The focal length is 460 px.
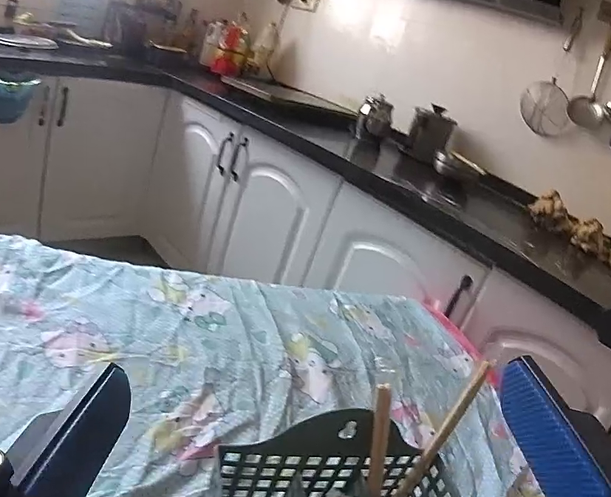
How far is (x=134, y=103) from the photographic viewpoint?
141.3cm

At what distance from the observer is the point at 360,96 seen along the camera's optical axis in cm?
162.0

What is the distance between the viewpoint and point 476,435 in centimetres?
52.8

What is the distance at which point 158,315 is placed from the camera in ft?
1.856

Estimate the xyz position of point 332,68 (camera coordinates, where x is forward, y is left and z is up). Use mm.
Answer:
(1701, -104, 709)

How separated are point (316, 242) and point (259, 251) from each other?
0.215 m

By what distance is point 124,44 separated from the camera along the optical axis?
164.8 cm

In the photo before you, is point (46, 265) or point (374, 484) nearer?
point (374, 484)

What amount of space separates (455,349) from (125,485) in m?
0.552

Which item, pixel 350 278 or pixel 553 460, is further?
pixel 350 278

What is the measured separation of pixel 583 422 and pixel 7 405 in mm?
452

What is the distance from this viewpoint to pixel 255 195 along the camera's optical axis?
1227mm

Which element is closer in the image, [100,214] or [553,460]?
[553,460]

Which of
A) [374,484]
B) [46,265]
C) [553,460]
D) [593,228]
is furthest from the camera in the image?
[593,228]

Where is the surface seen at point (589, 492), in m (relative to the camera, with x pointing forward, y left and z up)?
(0.067, -0.055, -0.048)

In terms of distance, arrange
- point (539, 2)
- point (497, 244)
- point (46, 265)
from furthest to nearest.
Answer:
point (539, 2) > point (497, 244) > point (46, 265)

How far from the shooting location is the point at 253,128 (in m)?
1.204

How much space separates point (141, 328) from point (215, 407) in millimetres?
148

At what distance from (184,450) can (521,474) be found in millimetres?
399

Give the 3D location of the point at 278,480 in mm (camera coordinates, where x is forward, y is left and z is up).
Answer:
(298, 19, -167)

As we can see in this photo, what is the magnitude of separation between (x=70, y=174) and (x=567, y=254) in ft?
4.824

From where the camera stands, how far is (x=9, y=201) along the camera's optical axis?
49.50 inches

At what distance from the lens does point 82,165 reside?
139.1 cm
